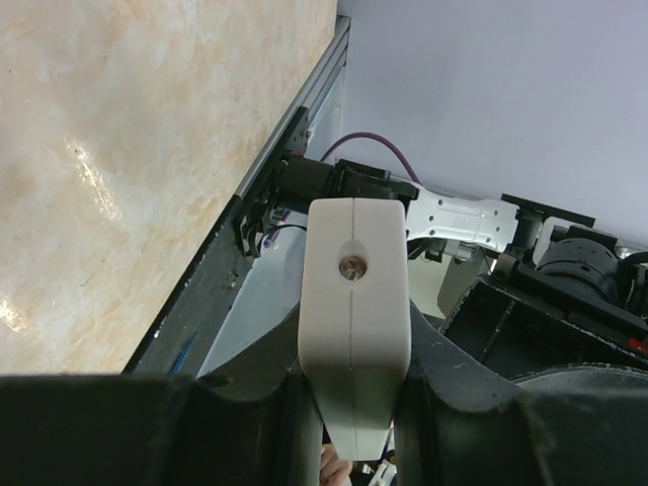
depth at point x=67, y=36 (inches)	7.2
which nearer point x=593, y=120 vs point x=643, y=279	point x=643, y=279
point x=272, y=91 depth estimate (inches)	17.1
distance from camera to point x=570, y=119 (inches)	26.1
point-to-point distance point x=643, y=279–point x=593, y=120 (inches)	19.0
